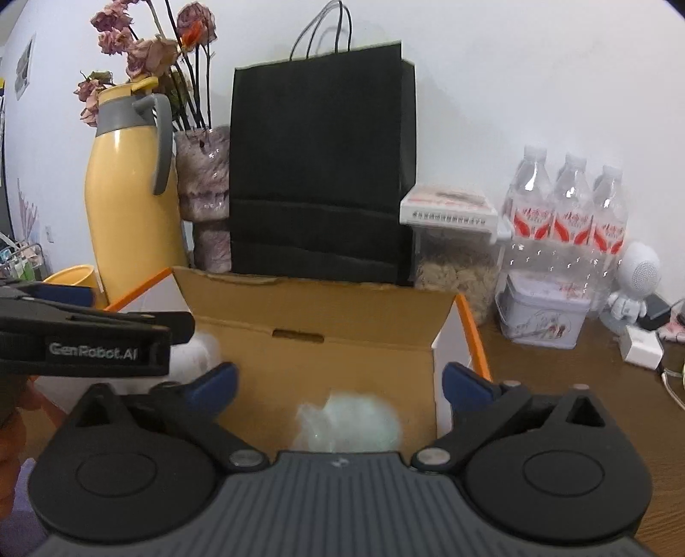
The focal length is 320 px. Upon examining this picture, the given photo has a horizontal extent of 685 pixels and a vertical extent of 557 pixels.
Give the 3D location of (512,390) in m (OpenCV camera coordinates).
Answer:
(0.051, 0.031, 0.082)

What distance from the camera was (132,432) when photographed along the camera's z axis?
0.06 metres

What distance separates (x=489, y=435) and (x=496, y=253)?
309 millimetres

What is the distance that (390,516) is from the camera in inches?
1.61

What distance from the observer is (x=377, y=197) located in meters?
0.36

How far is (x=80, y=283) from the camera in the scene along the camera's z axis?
30.2 cm

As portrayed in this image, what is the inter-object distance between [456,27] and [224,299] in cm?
48.6

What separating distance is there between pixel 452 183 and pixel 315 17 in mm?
350

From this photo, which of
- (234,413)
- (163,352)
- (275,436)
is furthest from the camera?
(234,413)

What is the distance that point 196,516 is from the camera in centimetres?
3.7

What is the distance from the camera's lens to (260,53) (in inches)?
16.96

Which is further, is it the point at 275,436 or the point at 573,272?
the point at 573,272

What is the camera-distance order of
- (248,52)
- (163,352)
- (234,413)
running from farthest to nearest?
1. (248,52)
2. (234,413)
3. (163,352)

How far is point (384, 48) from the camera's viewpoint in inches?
10.92

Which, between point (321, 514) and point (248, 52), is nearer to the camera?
point (321, 514)

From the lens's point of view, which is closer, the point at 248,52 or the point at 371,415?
the point at 371,415

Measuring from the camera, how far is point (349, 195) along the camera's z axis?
371 millimetres

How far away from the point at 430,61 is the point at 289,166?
10.13 inches

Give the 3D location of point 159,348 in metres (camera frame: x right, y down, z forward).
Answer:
(-0.069, 0.023, 0.107)

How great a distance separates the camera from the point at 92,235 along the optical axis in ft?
1.10

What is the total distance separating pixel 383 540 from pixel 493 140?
1.532 ft

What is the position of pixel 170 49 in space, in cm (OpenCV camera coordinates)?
(-23.7, -33.2, 30.5)

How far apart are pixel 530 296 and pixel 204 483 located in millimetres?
357
